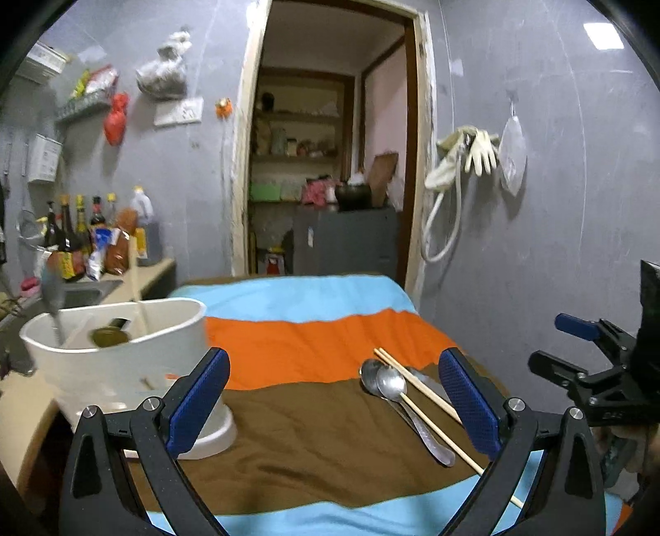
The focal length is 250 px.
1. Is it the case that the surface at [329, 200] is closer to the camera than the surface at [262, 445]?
No
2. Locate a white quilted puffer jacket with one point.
This photo doesn't show any white quilted puffer jacket.
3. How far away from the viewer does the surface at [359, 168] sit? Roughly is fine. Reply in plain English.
The depth is 1.91m.
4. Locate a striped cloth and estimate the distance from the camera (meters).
[314, 342], 0.36m
